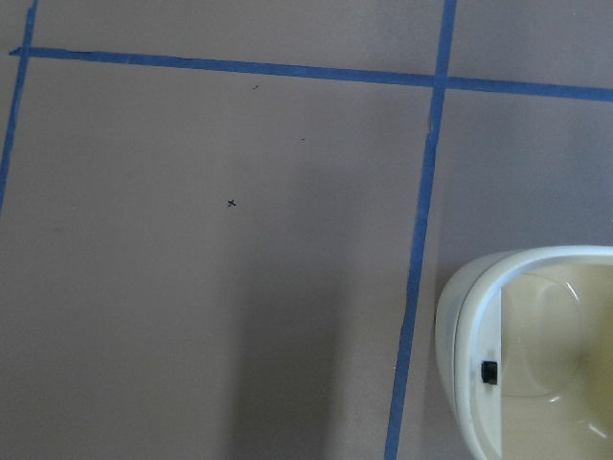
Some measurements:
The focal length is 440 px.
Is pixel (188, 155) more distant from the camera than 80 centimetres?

No

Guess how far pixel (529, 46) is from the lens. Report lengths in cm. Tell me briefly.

Around 36.9 centimetres.

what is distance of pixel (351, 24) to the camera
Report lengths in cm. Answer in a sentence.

That's 39.3 centimetres.

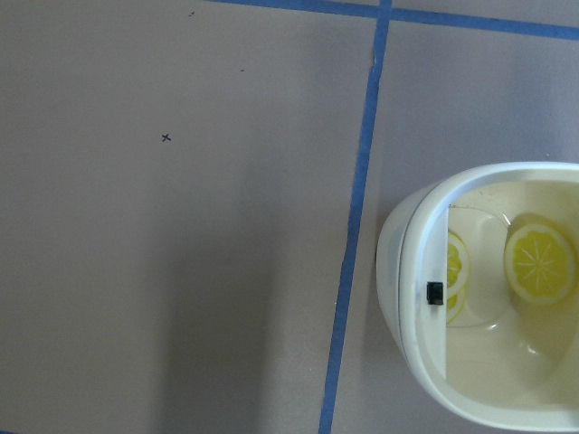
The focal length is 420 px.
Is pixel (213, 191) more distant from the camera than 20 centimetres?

Yes

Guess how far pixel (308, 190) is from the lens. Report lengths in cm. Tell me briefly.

Around 34.9 centimetres.

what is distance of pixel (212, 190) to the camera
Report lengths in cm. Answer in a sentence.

That's 35.4 centimetres.

